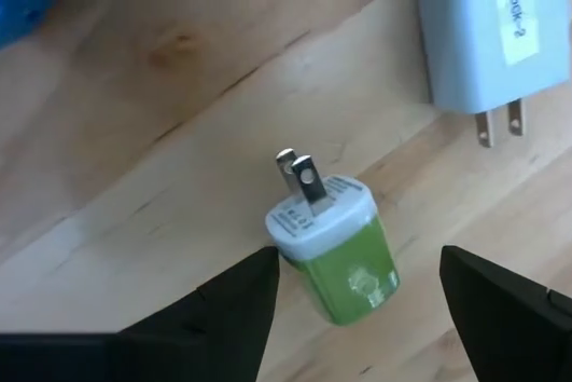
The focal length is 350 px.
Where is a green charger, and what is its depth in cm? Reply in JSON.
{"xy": [336, 250], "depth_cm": 8.6}
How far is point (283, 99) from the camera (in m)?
0.101
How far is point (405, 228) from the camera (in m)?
0.129
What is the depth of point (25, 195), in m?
0.092
